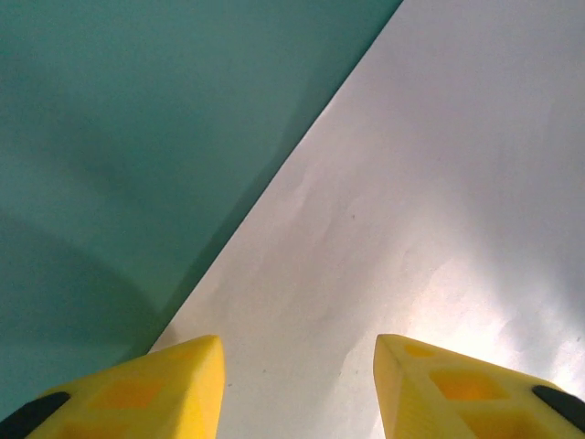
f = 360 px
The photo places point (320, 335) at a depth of 11.3 centimetres.
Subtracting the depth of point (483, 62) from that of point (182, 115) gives -2.7 centimetres.
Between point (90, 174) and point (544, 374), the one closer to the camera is point (90, 174).
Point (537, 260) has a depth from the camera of 14.3 centimetres.
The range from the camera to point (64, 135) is 7.7 centimetres.
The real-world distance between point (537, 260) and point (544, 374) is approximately 6.2 centimetres.
